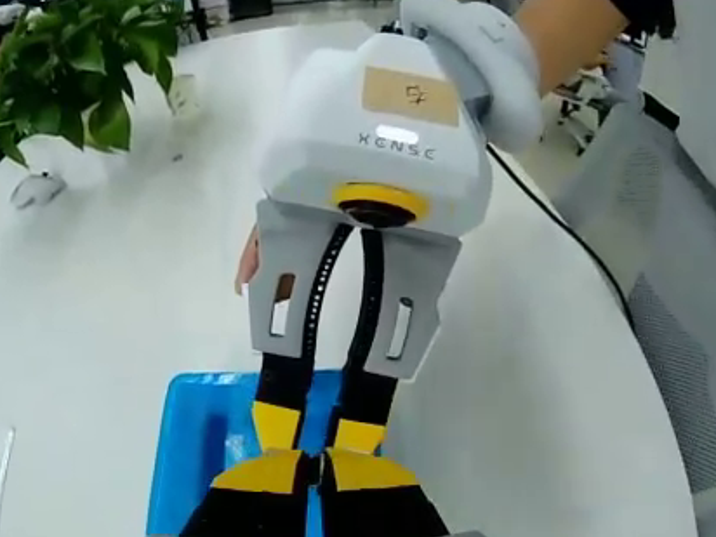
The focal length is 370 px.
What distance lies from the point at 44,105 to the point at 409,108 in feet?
1.446

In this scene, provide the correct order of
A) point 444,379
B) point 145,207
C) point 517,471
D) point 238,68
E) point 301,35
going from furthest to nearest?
point 301,35 > point 238,68 > point 145,207 > point 444,379 > point 517,471

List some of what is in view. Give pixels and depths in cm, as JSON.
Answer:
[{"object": "container", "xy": [192, 440], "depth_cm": 19.3}, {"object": "potted plant", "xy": [61, 58], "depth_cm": 25.2}]

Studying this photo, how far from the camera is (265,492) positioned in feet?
0.254

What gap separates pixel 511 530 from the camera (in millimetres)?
172

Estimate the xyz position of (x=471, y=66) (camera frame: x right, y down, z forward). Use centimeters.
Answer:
(3.5, -5.9, 9.3)

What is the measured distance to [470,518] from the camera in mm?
180

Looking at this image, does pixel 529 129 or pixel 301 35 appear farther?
pixel 301 35

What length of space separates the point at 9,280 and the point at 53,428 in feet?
0.863

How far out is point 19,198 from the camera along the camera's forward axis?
41.8 centimetres

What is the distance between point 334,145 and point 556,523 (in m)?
0.255

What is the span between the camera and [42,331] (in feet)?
0.868

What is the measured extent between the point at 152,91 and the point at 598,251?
1023mm

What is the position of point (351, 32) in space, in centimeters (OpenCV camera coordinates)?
(0.6, -86.0, 113.5)

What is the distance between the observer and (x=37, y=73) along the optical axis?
0.812 ft

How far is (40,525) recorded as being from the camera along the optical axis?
0.139 m

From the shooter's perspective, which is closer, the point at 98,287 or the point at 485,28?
the point at 485,28

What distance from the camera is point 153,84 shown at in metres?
0.837
